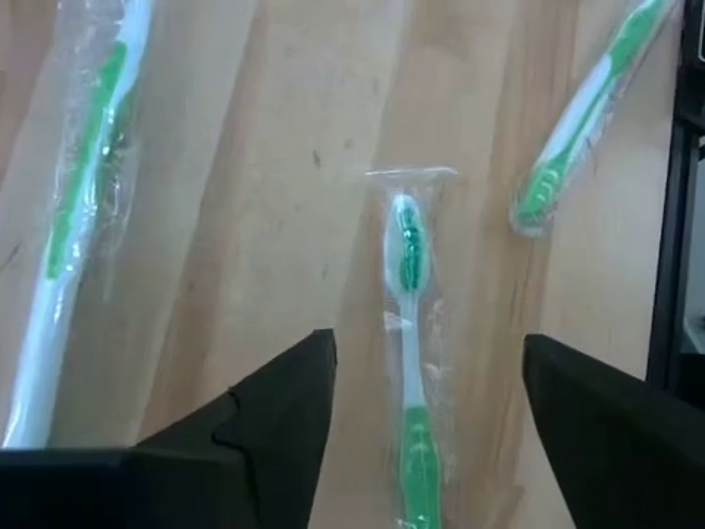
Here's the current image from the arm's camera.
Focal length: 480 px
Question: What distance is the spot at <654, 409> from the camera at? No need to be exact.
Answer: ~7 centimeters

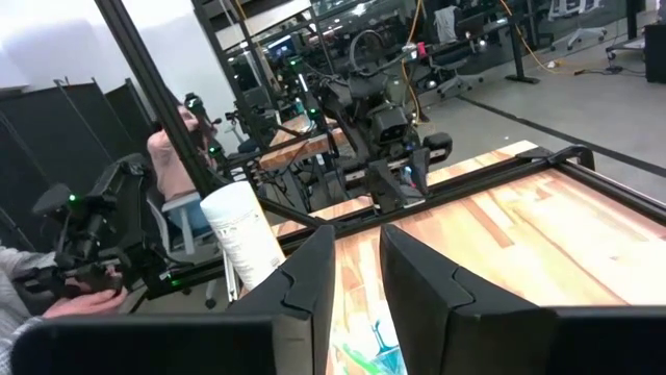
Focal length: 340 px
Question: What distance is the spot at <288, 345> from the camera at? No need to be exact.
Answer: ~4 centimeters

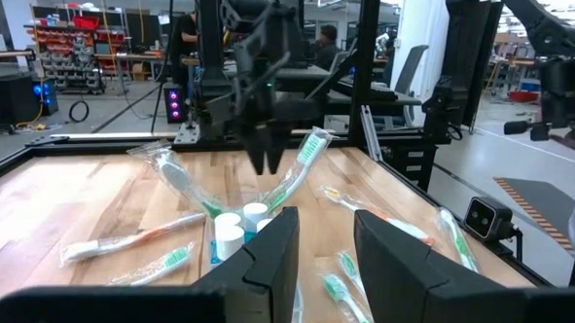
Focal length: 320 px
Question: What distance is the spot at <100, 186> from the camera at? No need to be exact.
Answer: ~55 centimeters

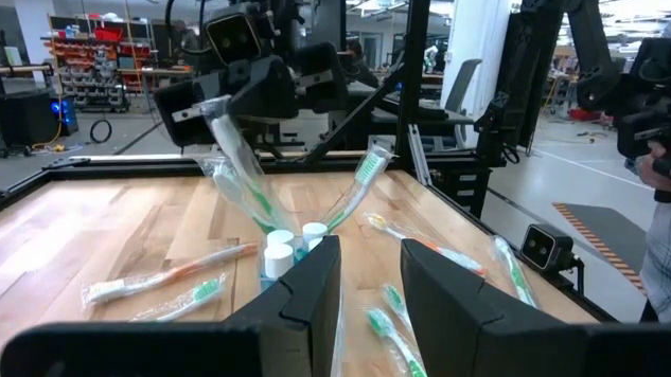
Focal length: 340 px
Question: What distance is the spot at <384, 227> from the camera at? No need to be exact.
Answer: ~53 centimeters

